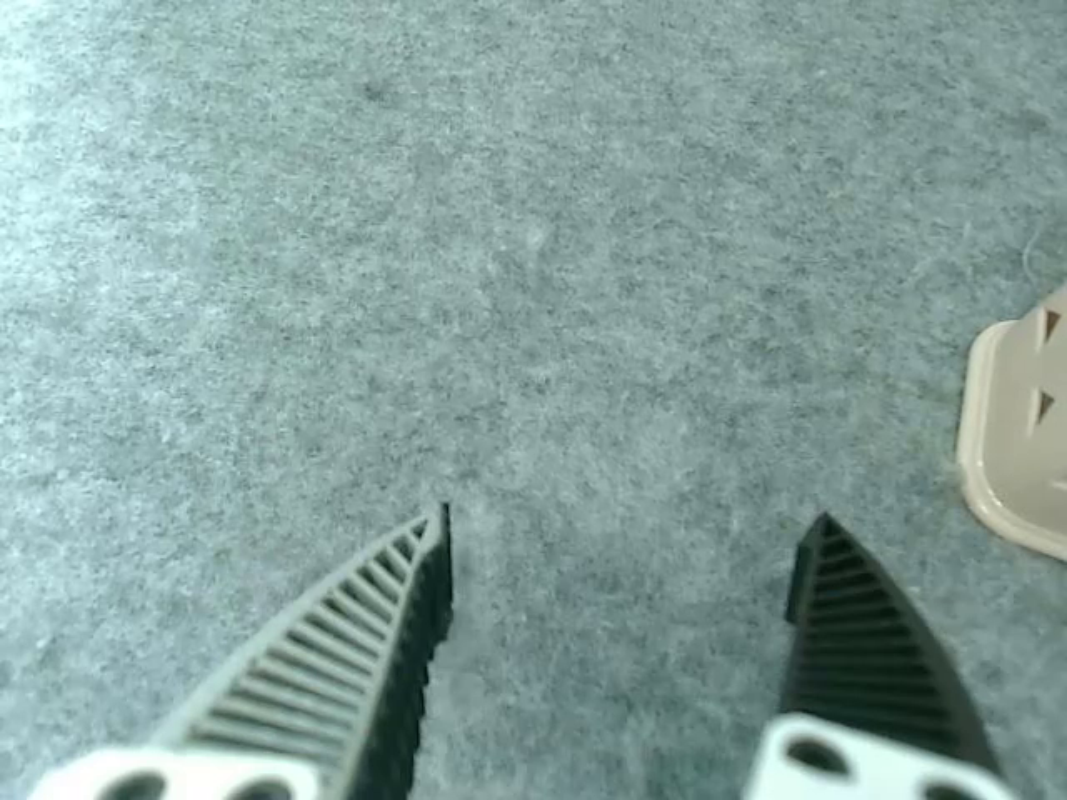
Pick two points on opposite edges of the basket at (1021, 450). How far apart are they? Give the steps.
Physical size ≈ 5.5 cm
Edge pixels: (1011, 320), (1011, 540)
Apparent size = 540 - 320 = 220 px
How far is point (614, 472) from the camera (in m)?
0.178
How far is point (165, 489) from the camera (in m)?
0.167
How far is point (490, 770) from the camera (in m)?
0.153
